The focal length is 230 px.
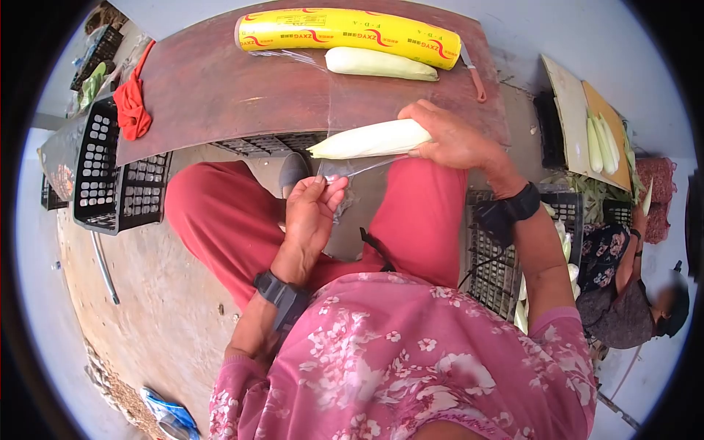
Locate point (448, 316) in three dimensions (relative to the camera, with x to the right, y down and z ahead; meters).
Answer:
(0.099, 0.100, 0.224)

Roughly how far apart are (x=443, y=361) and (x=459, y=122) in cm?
25.7

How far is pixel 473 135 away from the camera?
221 mm

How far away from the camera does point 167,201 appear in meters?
0.220

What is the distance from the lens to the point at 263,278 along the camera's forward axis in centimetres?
29.3

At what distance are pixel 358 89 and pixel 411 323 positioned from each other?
379 mm

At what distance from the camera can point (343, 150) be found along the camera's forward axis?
12.41 inches

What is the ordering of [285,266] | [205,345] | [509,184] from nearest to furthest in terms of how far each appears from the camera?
[509,184] → [285,266] → [205,345]

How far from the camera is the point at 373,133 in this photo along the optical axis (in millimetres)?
304

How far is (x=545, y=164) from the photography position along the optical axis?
0.728 metres

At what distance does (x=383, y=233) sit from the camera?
0.414m

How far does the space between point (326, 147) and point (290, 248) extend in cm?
15.6

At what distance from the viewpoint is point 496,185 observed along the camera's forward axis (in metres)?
0.249

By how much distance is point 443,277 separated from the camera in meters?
0.366

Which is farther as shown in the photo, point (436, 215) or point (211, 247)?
point (436, 215)

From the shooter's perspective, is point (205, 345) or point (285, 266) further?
point (205, 345)

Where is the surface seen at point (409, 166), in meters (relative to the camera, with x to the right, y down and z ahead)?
(0.078, -0.095, 0.343)

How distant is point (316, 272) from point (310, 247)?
93mm

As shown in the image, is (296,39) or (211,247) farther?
(296,39)

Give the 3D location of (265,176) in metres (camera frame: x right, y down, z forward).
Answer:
(-0.285, -0.152, 0.624)

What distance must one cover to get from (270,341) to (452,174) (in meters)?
0.374

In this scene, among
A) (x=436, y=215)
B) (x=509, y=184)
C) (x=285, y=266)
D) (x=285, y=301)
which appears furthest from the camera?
(x=436, y=215)

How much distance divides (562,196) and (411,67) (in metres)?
0.679
